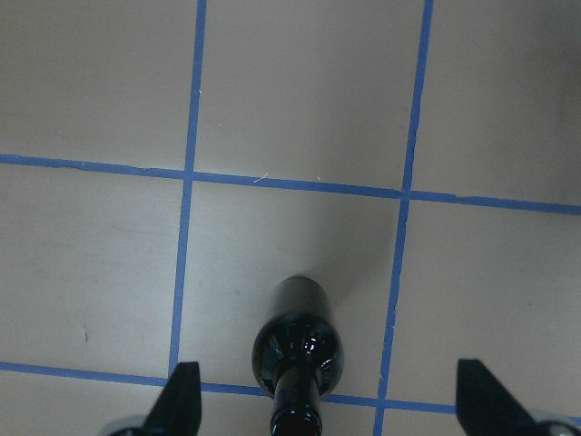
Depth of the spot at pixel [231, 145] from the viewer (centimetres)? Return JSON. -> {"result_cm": 46.3}
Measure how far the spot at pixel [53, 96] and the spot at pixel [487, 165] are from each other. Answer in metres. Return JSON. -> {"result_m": 0.484}
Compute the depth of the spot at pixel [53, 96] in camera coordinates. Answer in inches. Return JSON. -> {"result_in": 18.3}
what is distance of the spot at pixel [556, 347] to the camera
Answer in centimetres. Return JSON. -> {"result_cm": 47.1}
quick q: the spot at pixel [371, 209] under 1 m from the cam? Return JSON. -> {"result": true}
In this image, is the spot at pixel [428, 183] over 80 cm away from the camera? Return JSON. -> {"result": false}
